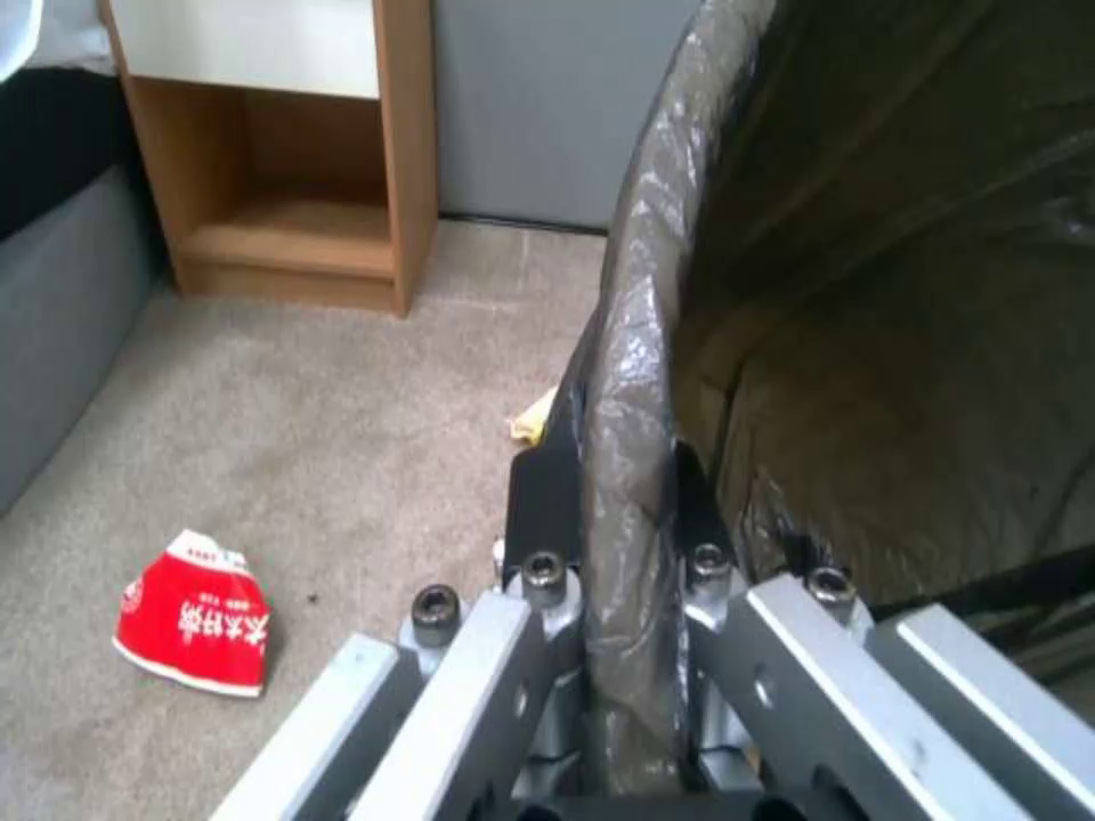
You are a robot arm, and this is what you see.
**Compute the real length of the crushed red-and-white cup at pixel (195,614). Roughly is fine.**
0.15 meters.

